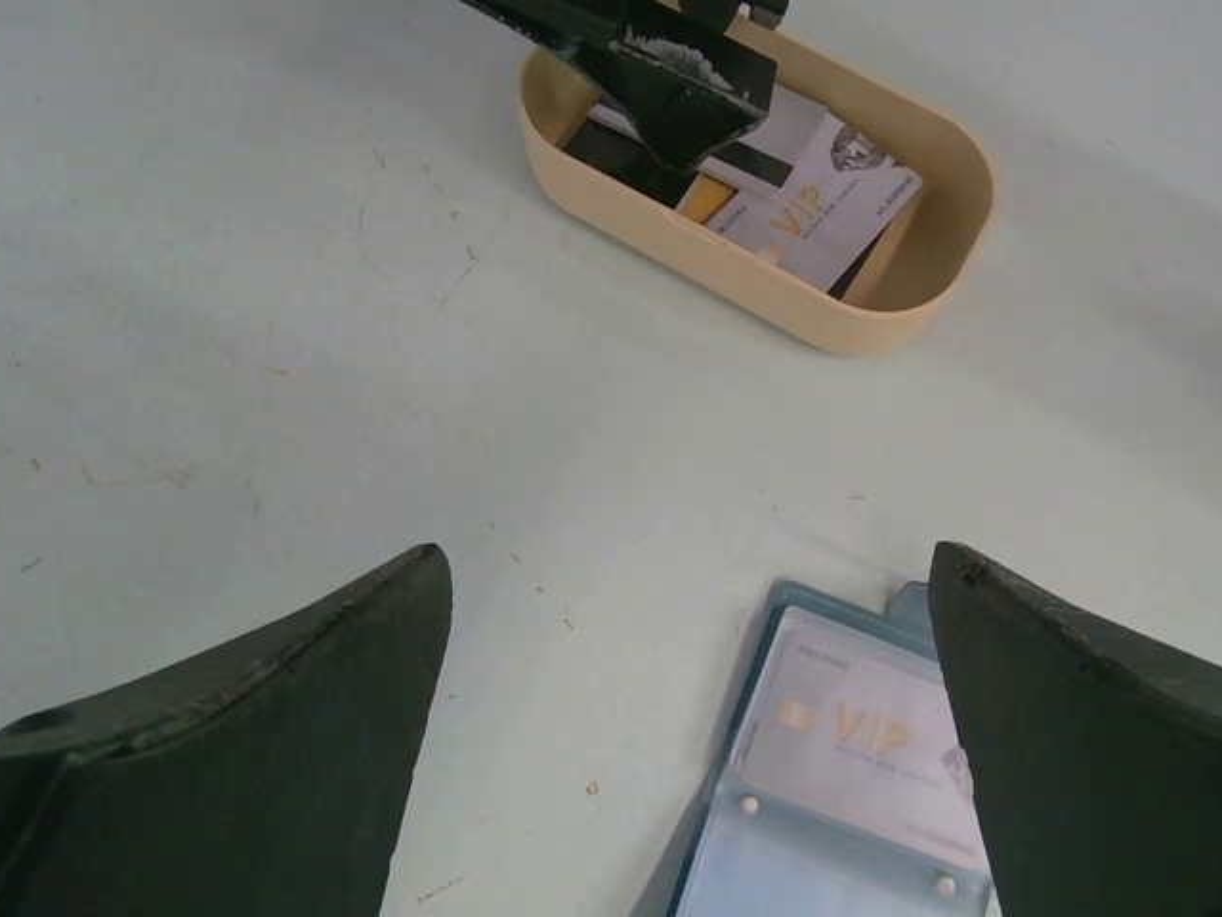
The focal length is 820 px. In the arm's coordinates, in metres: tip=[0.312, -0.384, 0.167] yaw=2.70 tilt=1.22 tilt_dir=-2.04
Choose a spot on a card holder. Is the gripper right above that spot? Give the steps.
Card holder: pixel (785, 858)
Where the gripper would land: (659, 654)
Offset right in the image ≈ 0.042 m
Offset up in the image ≈ -0.066 m
Image right, in the arm's axes = (cos(yaw), sin(yaw)) = (cos(2.70), sin(2.70)) = (-0.904, 0.427)
Image up, in the arm's axes = (-sin(yaw), cos(yaw)) = (-0.427, -0.904)
Move = offset right × image right + offset up × image up = 0.042 × (-0.904, 0.427) + (-0.066) × (-0.427, -0.904) = (-0.010, 0.078) m
New position = tip + move = (0.312, -0.384) + (-0.010, 0.078) = (0.302, -0.306) m
Distance to move = √((-0.010)² + 0.078²) = 0.079 m
Lined up (within 0.02 m)? 0.079 ≥ 0.02, so no
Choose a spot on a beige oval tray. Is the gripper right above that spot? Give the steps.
Beige oval tray: pixel (571, 182)
Where the gripper would land: (659, 654)
Offset right in the image ≈ -0.036 m
Offset up in the image ≈ 0.177 m
Image right, in the arm's axes = (cos(yaw), sin(yaw)) = (cos(2.70), sin(2.70)) = (-0.904, 0.427)
Image up, in the arm's axes = (-sin(yaw), cos(yaw)) = (-0.427, -0.904)
Move = offset right × image right + offset up × image up = -0.036 × (-0.904, 0.427) + 0.177 × (-0.427, -0.904) = (-0.043, -0.175) m
New position = tip + move = (0.312, -0.384) + (-0.043, -0.175) = (0.269, -0.559) m
Distance to move = √((-0.043)² + (-0.175)²) = 0.180 m
Lined up (within 0.02 m)? 0.180 ≥ 0.02, so no
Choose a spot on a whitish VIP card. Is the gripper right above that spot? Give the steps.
Whitish VIP card: pixel (846, 749)
Where the gripper would land: (659, 654)
Offset right in the image ≈ 0.064 m
Offset up in the image ≈ -0.033 m
Image right, in the arm's axes = (cos(yaw), sin(yaw)) = (cos(2.70), sin(2.70)) = (-0.904, 0.427)
Image up, in the arm's axes = (-sin(yaw), cos(yaw)) = (-0.427, -0.904)
Move = offset right × image right + offset up × image up = 0.064 × (-0.904, 0.427) + (-0.033) × (-0.427, -0.904) = (-0.044, 0.057) m
New position = tip + move = (0.312, -0.384) + (-0.044, 0.057) = (0.268, -0.327) m
Distance to move = √((-0.044)² + 0.057²) = 0.072 m
Lined up (within 0.02 m)? 0.072 ≥ 0.02, so no
